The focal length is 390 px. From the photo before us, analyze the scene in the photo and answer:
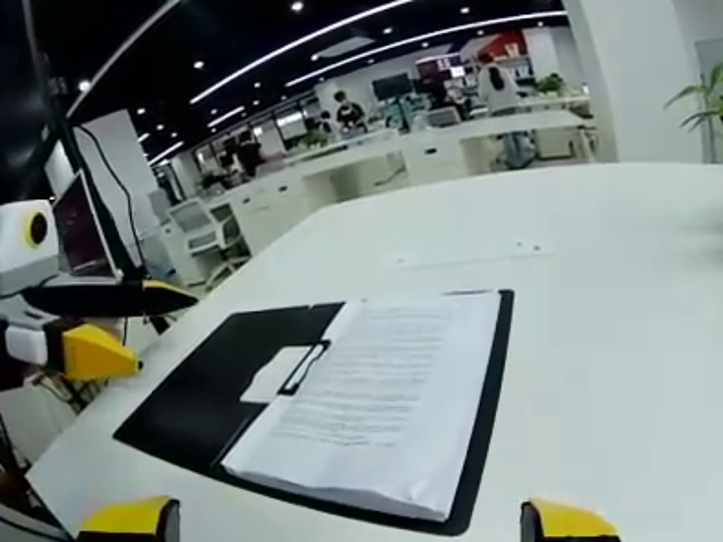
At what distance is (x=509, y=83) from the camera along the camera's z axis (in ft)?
12.84

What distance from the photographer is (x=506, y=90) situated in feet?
12.94

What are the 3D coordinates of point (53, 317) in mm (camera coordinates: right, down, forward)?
(-184, 19, 178)

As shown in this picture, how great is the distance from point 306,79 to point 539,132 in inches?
141.09

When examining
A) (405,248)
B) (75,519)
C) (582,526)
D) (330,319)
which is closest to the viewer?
(582,526)

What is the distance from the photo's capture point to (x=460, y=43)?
20.124ft

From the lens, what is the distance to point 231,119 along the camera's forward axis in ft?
18.24

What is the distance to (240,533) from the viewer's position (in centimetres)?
24.4

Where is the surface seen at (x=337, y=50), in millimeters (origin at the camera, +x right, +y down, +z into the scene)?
(-327, -3597, 5529)

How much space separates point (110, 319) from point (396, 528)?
0.27 metres

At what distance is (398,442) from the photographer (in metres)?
0.28

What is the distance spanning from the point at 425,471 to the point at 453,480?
0.02 m

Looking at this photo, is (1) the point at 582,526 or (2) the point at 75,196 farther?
(2) the point at 75,196

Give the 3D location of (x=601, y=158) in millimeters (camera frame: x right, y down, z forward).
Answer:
(1867, -968, 2550)

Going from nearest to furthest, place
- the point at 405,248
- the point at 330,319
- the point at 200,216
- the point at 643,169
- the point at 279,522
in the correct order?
the point at 279,522
the point at 330,319
the point at 405,248
the point at 643,169
the point at 200,216

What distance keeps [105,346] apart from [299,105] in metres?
6.26

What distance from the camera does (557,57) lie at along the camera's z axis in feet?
18.94

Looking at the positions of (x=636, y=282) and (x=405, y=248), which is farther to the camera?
(x=405, y=248)

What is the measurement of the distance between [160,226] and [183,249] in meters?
0.40

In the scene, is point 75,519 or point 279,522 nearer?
point 279,522

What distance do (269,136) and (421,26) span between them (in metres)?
3.19

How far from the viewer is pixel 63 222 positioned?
673 millimetres

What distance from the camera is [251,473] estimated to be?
11.53 inches
